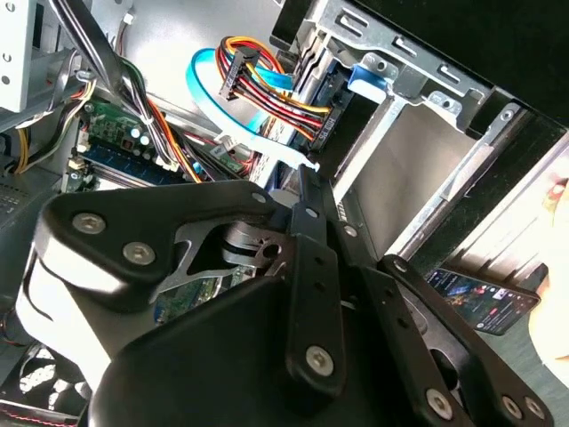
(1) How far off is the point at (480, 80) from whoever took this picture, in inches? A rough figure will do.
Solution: roughly 6 inches
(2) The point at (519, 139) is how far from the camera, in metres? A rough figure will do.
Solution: roughly 0.15 metres
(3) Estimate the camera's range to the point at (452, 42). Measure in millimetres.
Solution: roughly 131 millimetres
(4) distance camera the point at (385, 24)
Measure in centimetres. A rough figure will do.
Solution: roughly 13 centimetres
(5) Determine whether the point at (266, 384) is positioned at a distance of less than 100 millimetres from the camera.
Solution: yes
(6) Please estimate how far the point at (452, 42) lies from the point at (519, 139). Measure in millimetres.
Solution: roughly 54 millimetres
